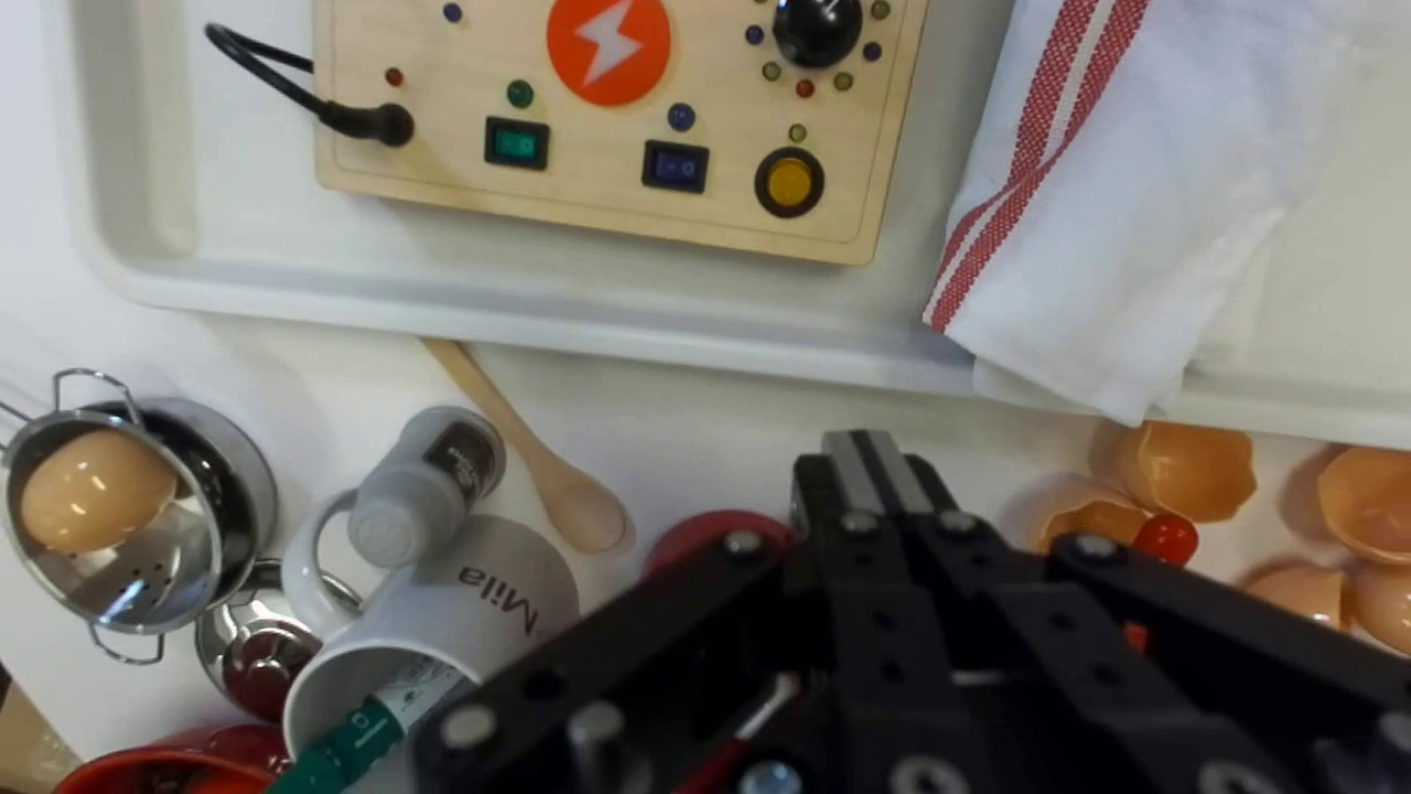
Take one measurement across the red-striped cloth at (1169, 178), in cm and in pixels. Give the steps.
True size ≈ 9.0 cm
Edge pixels: (983, 117), (1281, 216)
Size in the image = √((1281 − 983)² + (216 − 117)²) = 314 px
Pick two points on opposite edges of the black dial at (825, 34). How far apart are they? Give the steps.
True size ≈ 2.6 cm
Edge pixels: (773, 34), (860, 34)
Size in the image = 860 − 773 = 87 px
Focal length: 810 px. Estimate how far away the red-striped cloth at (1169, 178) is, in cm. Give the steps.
Distance = focal length × true size ÷ size in the image = 810 × 9.0 ÷ 314 = 23.2 cm
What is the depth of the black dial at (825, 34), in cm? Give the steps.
Distance = focal length × true size ÷ size in the image = 810 × 2.6 ÷ 87 = 24.2 cm
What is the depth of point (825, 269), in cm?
30.1
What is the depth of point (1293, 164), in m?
0.217
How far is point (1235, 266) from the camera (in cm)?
22.9
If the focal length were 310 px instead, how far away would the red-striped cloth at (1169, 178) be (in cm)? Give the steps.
Distance = focal length × true size ÷ size in the image = 310 × 9.0 ÷ 314 = 8.9 cm
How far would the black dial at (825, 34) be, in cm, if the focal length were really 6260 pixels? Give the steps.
Distance = focal length × true size ÷ size in the image = 6260 × 2.6 ÷ 87 = 187.1 cm
